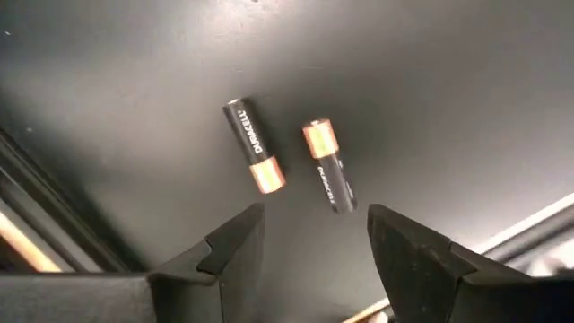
The black-and-silver battery at (317, 129) measures 0.5 inches across.
In reality, the dark battery at (264, 165) is 0.5 inches wide.
The real-world length of the dark battery at (264, 165) comes to approximately 2.1 inches.
